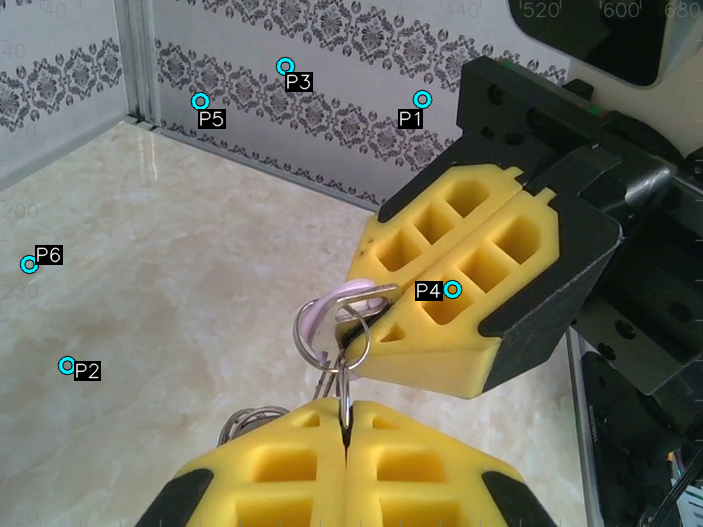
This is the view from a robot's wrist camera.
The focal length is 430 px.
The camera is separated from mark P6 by 44.4 centimeters.
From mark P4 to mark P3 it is 61.8 centimeters.
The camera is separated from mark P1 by 60.4 centimeters.
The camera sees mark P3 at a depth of 63.4 centimeters.
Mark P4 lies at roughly 10.7 centimeters from the camera.
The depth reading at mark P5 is 71.3 centimeters.
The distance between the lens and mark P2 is 37.7 centimeters.
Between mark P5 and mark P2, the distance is 49.3 centimeters.
